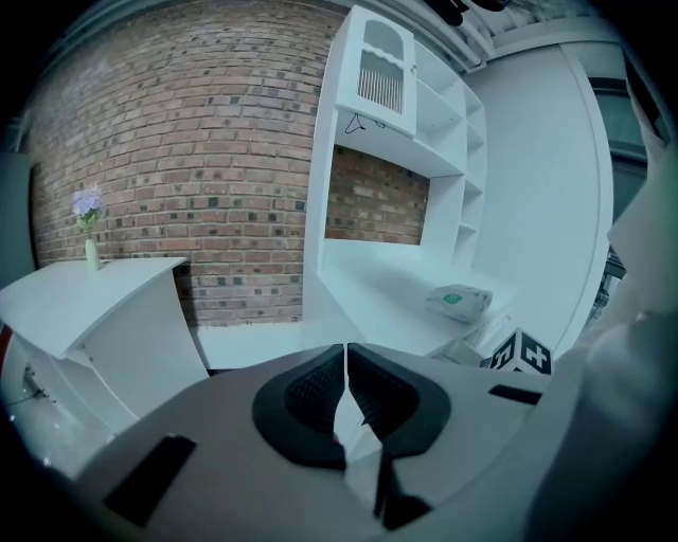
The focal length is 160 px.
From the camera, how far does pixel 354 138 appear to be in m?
0.516

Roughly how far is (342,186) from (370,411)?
0.800 meters

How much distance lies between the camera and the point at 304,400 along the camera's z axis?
6.5 centimetres

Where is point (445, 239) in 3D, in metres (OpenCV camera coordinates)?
(0.561, -0.158, 0.767)

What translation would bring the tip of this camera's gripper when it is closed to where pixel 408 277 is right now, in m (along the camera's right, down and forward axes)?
(0.229, -0.022, 0.429)

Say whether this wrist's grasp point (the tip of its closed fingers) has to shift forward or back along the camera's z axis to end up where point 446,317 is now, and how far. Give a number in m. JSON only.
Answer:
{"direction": "forward", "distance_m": 0.186}

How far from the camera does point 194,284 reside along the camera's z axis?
1.911 ft

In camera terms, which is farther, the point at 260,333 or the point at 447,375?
the point at 260,333

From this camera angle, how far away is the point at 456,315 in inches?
10.78

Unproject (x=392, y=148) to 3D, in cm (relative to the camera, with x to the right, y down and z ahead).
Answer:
(21.4, -50.2, 55.8)

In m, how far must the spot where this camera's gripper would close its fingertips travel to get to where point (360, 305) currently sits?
0.219

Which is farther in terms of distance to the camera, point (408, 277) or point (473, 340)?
point (408, 277)

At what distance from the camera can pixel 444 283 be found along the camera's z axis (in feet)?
1.690

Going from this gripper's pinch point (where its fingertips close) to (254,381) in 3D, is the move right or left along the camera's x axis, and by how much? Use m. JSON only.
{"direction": "left", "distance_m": 0.048}

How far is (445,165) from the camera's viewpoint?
0.594 metres

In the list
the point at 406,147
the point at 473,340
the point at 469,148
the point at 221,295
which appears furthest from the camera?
the point at 469,148

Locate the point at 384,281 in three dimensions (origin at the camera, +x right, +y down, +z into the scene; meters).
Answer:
(0.131, 0.037, 0.480)

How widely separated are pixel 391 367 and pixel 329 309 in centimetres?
31.5

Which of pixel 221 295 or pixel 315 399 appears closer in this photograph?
pixel 315 399

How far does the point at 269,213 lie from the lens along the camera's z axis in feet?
2.092

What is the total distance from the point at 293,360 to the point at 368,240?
2.723ft

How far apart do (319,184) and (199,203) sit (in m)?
0.515

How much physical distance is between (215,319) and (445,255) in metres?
1.238

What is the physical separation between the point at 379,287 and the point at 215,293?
2.390ft

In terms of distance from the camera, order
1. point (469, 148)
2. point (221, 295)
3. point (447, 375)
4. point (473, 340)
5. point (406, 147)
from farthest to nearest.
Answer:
point (469, 148)
point (221, 295)
point (406, 147)
point (473, 340)
point (447, 375)

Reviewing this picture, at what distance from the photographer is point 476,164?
0.716 m

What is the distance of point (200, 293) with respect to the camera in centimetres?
60.6
